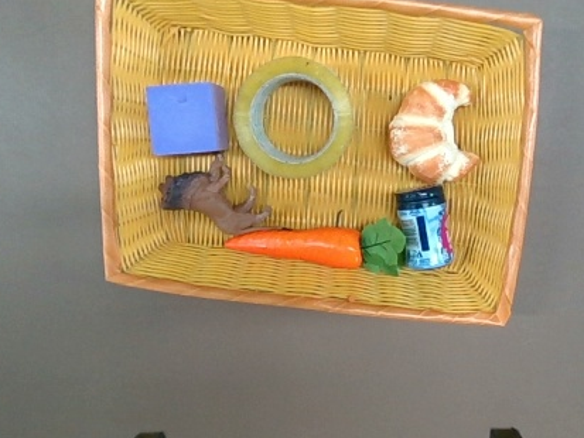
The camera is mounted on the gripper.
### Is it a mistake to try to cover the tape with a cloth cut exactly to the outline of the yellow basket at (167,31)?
no

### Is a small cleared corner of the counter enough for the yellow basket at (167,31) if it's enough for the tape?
no

